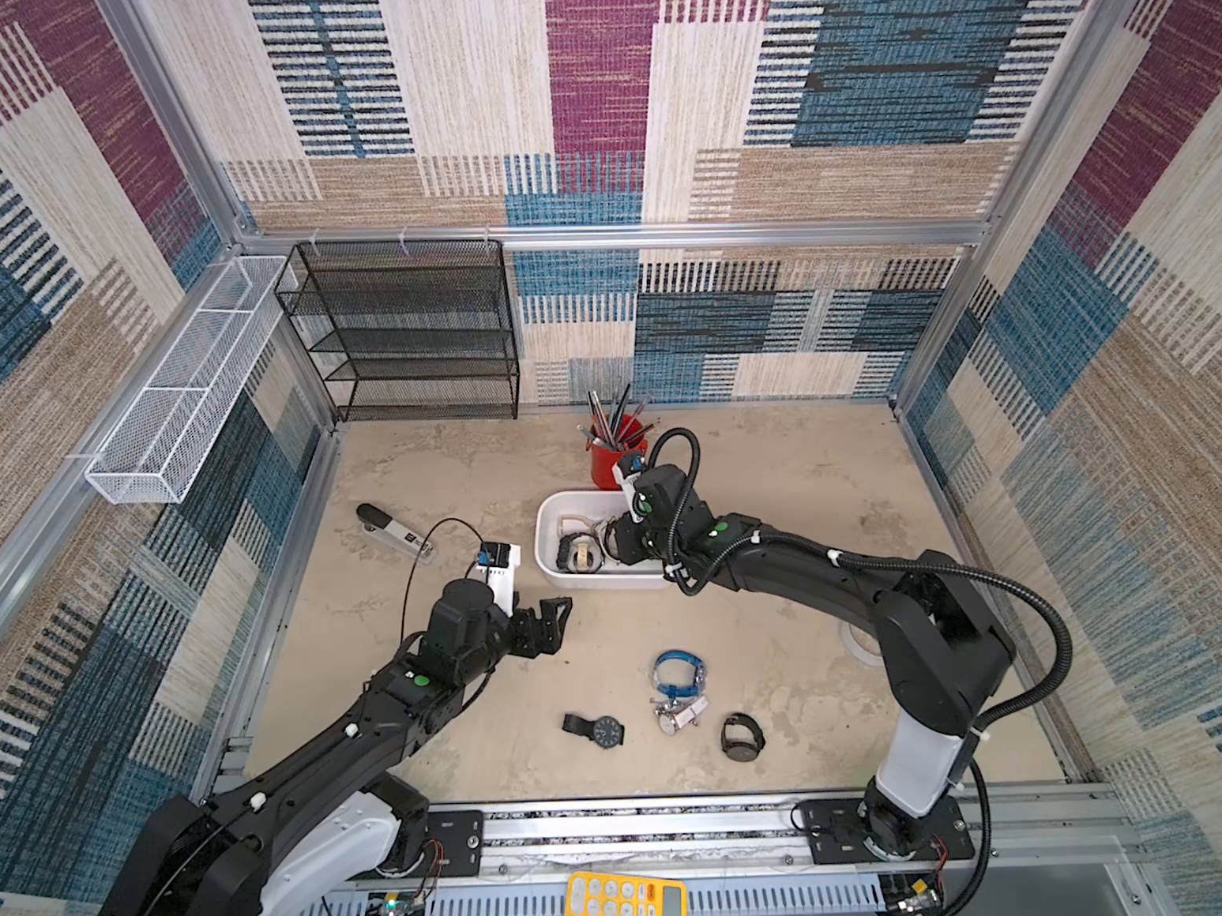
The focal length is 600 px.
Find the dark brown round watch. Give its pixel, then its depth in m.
(740, 750), 0.797 m
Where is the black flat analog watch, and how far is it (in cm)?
(606, 731), 82.9 cm
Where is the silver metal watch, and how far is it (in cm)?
(672, 716), 81.6 cm
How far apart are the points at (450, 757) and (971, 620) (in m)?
0.66
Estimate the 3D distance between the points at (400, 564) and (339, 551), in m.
0.12
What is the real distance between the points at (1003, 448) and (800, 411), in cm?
36.3
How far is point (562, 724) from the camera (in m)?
0.83
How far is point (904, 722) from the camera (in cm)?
56.7
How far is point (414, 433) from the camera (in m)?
1.20
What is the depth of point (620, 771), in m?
0.81
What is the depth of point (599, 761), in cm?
82.1
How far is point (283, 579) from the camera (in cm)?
103.9
